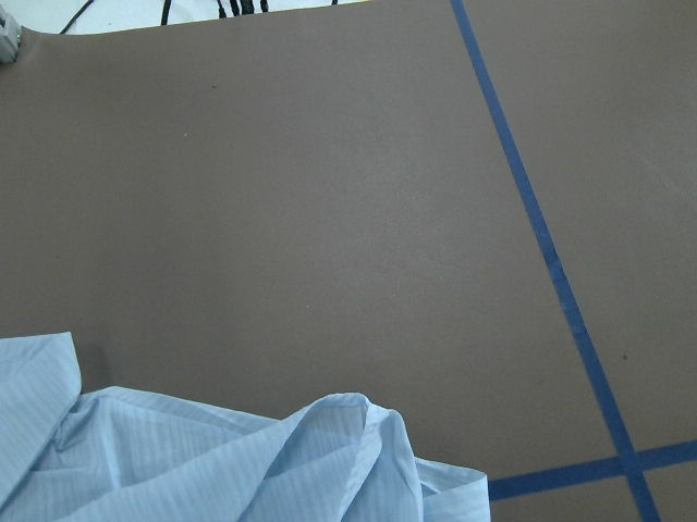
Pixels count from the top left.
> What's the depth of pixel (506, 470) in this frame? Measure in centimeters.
Around 27.5 centimeters.
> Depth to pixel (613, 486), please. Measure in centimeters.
Around 27.1 centimeters.
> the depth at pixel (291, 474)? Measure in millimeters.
Around 270 millimeters.
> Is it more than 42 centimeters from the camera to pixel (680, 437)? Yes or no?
No.
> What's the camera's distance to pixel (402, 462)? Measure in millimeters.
Around 264 millimeters.
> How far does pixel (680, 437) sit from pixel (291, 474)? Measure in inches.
Around 8.6 inches.
